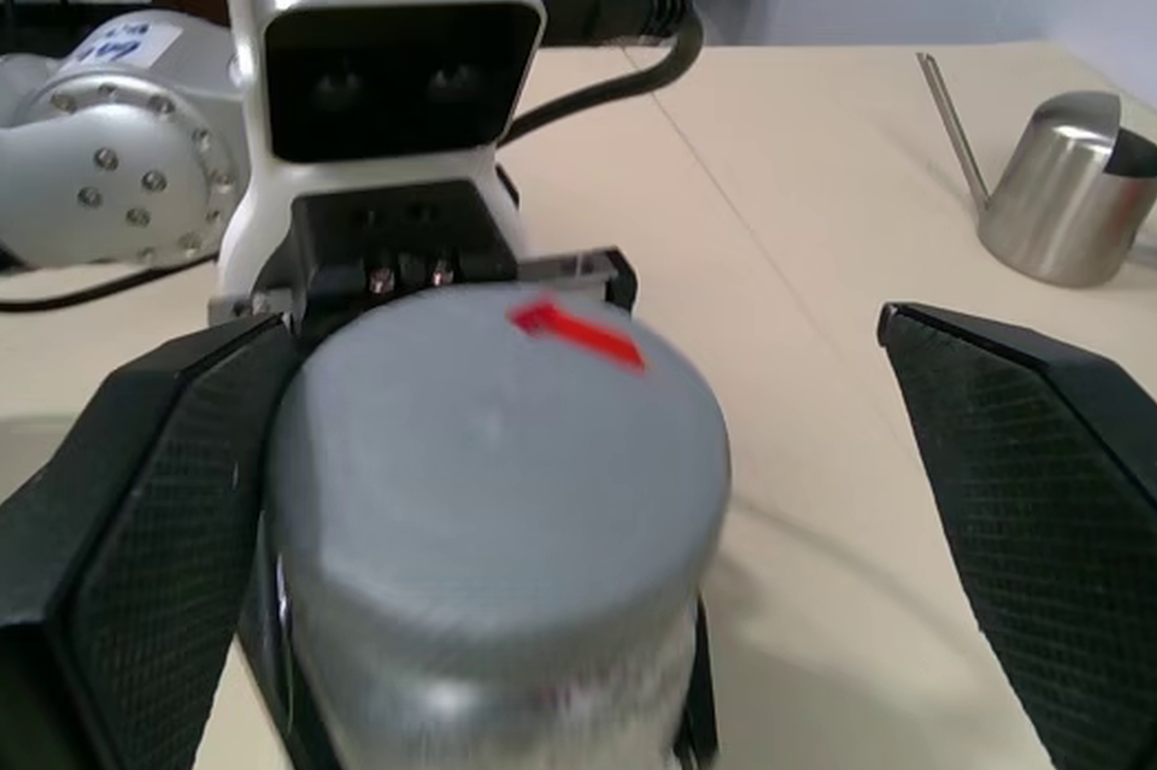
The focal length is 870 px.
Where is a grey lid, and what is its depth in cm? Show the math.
Pixel: (498, 496)
Edges: (269, 479), (726, 479)
Span in pixels = 726 − 269 = 457 px
Physical span ≈ 4.7 cm
Depth = focal length × physical span ÷ span in pixels = 870 × 4.7 ÷ 457 = 8.9 cm
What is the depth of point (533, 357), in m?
0.099
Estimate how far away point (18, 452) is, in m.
0.324
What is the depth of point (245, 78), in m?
0.134
